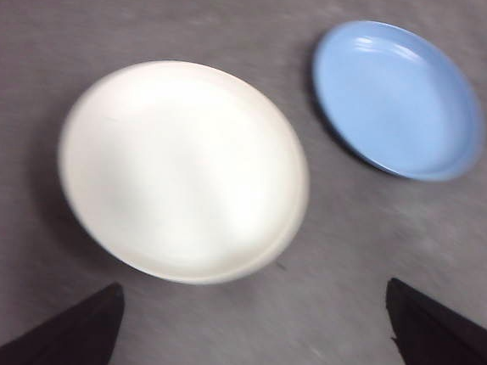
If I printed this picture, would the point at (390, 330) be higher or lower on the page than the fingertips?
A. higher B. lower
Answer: B. lower
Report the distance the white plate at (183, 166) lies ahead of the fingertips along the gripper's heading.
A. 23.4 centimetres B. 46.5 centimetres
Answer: A. 23.4 centimetres
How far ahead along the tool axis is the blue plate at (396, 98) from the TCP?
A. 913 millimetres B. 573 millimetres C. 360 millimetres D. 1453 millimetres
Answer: C. 360 millimetres
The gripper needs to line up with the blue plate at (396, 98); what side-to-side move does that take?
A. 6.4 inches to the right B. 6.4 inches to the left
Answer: A. 6.4 inches to the right
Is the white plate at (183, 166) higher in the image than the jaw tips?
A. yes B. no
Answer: A. yes
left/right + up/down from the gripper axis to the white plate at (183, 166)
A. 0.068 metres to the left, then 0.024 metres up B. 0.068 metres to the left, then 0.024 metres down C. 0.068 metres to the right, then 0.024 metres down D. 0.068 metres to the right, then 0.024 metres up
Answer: B. 0.068 metres to the left, then 0.024 metres down
